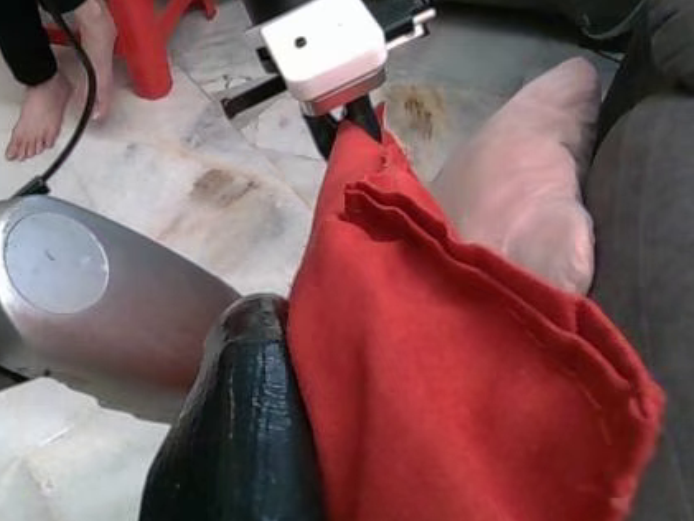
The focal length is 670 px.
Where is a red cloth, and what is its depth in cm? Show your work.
Location: (483, 409)
Edge pixels: (307, 404), (633, 354)
Apparent size = √((633 − 307)² + (404 − 354)²) = 330 px
True size ≈ 3.0 cm
Depth = focal length × true size / apparent size = 670 × 3.0 / 330 = 6.1 cm
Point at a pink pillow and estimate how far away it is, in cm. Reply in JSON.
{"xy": [506, 187], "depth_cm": 75.4}
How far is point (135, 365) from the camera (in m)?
0.350
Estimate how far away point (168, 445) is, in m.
0.065
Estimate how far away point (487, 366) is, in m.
0.064
